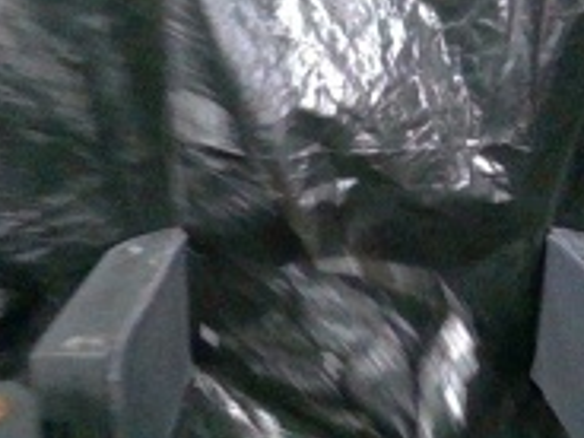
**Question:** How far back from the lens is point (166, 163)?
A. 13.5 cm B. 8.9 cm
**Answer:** A

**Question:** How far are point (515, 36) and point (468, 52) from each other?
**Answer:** 0.9 cm.

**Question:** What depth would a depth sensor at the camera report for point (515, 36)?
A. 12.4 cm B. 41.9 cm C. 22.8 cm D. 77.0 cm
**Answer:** A

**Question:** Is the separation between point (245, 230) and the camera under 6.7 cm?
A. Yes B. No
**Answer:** B

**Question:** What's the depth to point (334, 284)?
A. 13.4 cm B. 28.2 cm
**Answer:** A

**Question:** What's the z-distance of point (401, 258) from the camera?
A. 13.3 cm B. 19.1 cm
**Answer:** A

